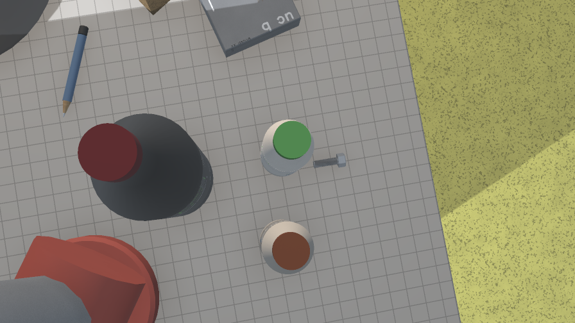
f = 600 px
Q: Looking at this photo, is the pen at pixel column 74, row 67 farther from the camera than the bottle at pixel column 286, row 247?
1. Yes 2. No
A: 1.
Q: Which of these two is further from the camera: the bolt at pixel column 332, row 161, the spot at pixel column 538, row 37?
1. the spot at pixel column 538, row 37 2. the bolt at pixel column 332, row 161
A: 1.
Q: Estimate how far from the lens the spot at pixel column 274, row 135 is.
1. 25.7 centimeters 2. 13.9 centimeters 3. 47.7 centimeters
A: 3.
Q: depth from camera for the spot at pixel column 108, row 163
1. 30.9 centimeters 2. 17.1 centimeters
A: 1.
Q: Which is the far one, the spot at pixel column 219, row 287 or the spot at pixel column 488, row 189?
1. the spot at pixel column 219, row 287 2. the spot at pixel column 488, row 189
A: 2.
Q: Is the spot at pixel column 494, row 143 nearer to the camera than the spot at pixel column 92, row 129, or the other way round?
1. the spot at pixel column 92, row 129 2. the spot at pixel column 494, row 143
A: 1.
